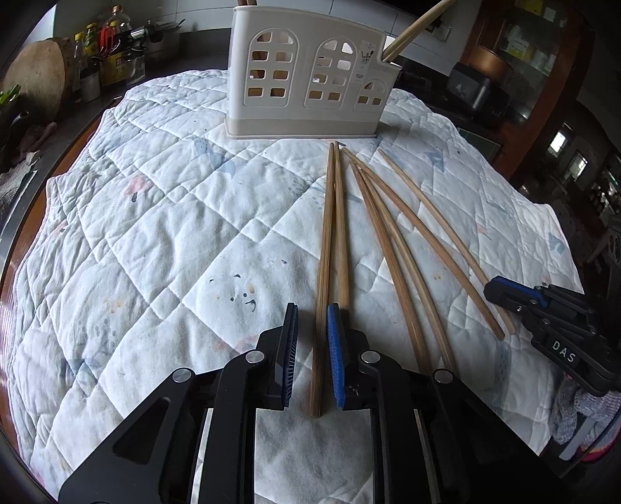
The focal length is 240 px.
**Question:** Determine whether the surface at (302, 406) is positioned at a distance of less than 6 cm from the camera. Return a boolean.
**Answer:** False

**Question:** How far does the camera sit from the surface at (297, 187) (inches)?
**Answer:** 7.5 in

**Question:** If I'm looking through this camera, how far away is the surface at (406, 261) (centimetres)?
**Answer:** 16.3 cm

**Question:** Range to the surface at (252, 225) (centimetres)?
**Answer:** 15.9 cm

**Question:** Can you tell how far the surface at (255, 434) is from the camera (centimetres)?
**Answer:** 8.7 cm

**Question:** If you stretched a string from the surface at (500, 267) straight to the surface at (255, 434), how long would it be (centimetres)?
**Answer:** 25.2 cm

